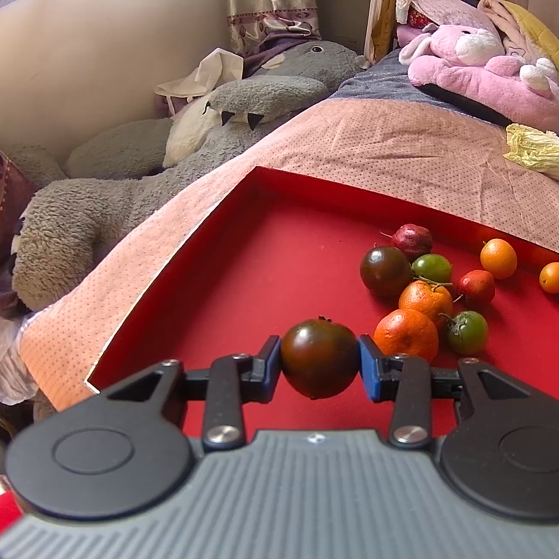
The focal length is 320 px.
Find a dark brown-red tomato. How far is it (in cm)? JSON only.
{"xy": [319, 359], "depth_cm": 12.6}
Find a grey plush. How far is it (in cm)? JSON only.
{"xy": [111, 202], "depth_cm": 59.2}
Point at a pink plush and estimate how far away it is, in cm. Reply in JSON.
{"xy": [493, 73], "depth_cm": 47.5}
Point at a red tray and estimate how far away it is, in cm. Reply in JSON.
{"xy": [210, 275], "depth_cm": 23.7}
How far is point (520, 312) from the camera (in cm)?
23.7
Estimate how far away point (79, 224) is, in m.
0.499
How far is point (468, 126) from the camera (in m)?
0.476
